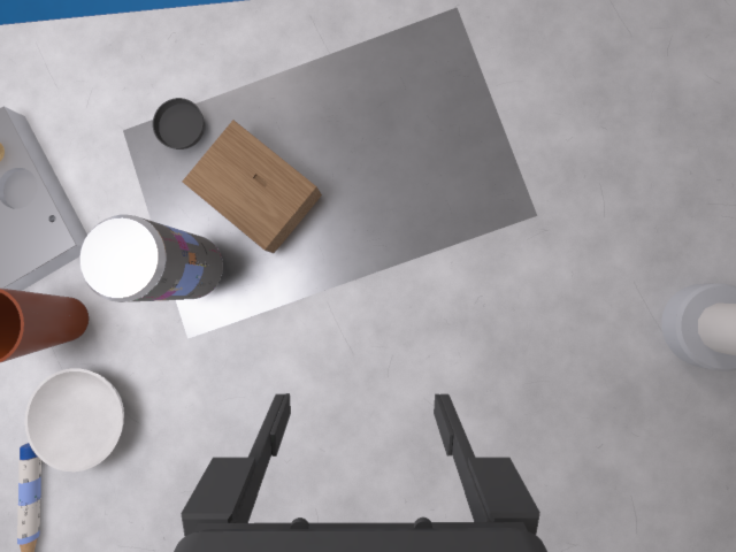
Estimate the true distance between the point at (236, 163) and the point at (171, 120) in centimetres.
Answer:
11.5
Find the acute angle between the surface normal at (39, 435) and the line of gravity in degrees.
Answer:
56
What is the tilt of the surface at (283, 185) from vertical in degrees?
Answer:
90
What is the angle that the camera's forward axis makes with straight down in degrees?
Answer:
4
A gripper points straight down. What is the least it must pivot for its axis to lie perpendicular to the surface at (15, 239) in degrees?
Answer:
0
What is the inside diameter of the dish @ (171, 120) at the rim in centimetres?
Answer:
5.7
